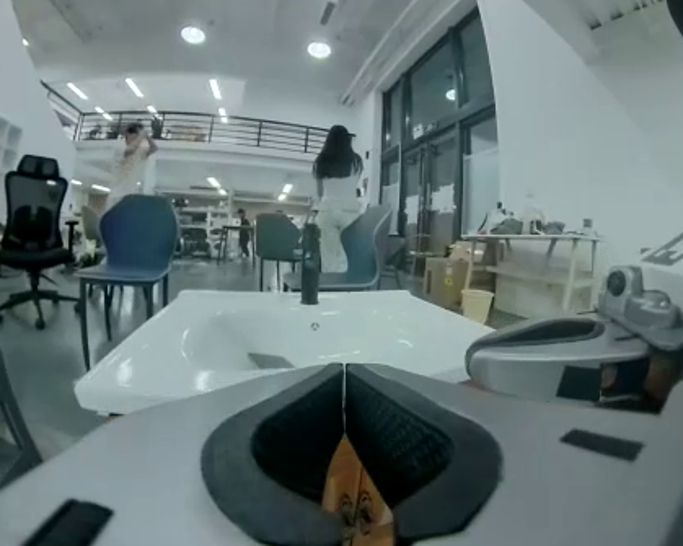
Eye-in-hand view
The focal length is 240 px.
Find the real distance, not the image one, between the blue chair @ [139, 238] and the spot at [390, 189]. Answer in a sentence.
In the real scene, the blue chair @ [139, 238] and the spot at [390, 189] are separated by 486.3 cm, point to point.

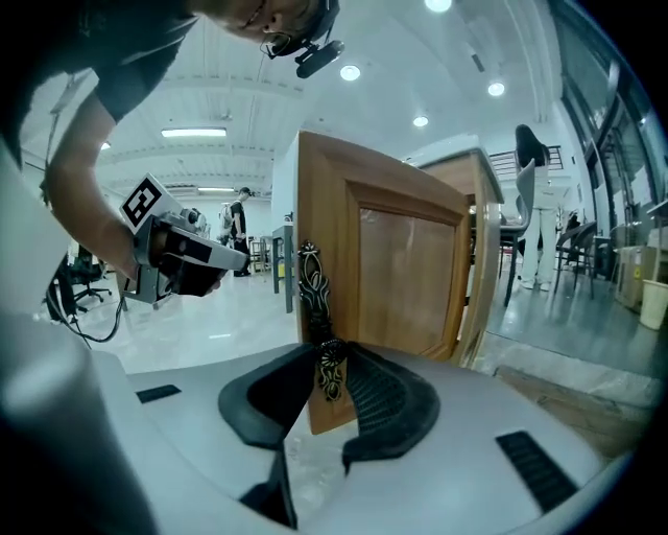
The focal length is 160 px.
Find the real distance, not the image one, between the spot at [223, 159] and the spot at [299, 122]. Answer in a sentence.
In the real scene, the spot at [223, 159] and the spot at [299, 122] are separated by 216.9 cm, point to point.

